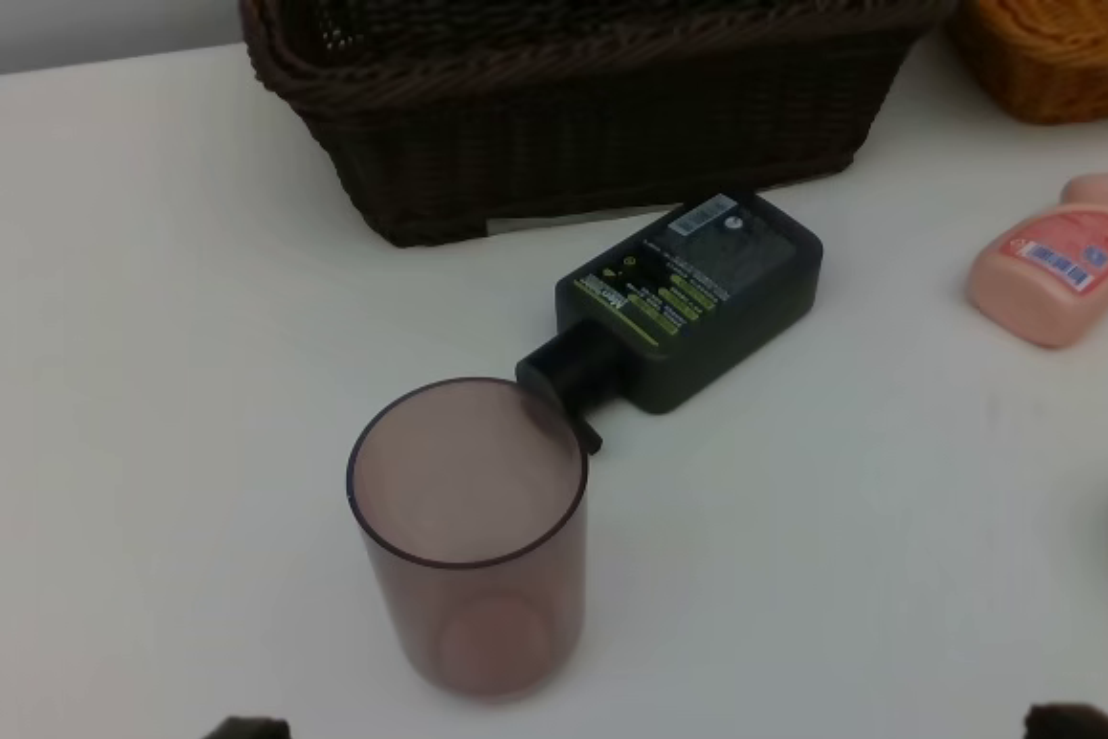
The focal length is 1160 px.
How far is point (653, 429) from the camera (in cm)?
46.9
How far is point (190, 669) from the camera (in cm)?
40.1
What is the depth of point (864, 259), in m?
0.53
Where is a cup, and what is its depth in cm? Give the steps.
Position in the image: (469, 535)
Opposite edges: (469, 378), (469, 697)
Size in the image = 697 - 378 = 319 px
True size ≈ 10.8 cm
Distance = focal length * true size / size in the image = 1160 * 10.8 / 319 = 39.3 cm
